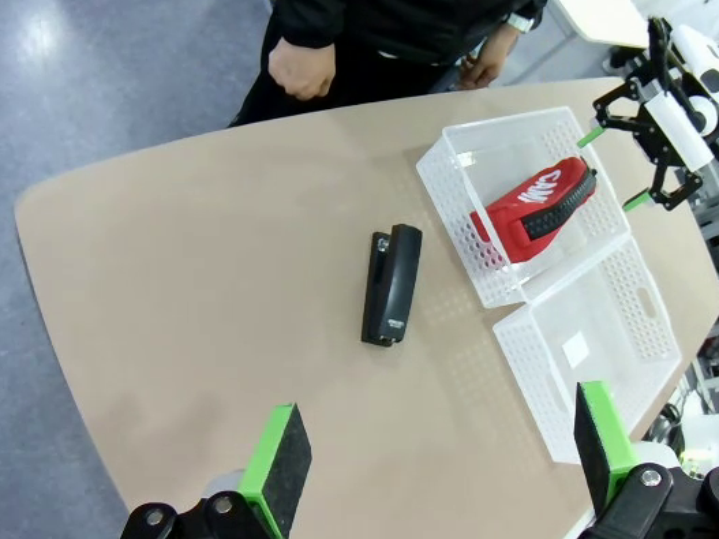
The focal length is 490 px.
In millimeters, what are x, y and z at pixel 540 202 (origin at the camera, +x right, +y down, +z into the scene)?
(205, -76, 532)

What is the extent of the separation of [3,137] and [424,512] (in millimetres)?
1434

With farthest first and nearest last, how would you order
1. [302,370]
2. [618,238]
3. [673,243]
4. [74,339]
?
[673,243] → [618,238] → [302,370] → [74,339]

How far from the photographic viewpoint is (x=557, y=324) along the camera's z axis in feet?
2.02

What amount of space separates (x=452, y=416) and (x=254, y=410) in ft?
0.70

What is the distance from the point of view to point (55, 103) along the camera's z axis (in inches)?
48.71

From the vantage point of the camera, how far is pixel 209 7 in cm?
158.4

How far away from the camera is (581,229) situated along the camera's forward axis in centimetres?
70.2

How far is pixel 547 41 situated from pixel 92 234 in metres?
1.40

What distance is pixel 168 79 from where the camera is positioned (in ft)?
4.71

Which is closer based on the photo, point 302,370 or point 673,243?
point 302,370

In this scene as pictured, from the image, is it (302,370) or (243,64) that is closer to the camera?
(302,370)

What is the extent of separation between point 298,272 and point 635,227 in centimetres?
65.1

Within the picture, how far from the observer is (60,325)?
35.2 centimetres

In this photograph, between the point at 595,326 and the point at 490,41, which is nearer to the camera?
the point at 595,326

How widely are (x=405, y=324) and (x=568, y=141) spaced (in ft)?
1.39

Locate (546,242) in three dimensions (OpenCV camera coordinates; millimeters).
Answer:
(210, -31, 530)

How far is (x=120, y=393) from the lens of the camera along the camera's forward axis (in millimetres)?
361

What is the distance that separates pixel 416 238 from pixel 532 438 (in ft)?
0.94

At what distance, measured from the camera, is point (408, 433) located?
0.47 m

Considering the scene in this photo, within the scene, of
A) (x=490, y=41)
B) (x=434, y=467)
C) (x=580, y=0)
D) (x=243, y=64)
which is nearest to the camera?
(x=434, y=467)

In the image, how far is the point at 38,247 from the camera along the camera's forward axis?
358 millimetres

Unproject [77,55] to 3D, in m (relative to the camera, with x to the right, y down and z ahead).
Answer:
(-0.916, -0.677, 1.305)
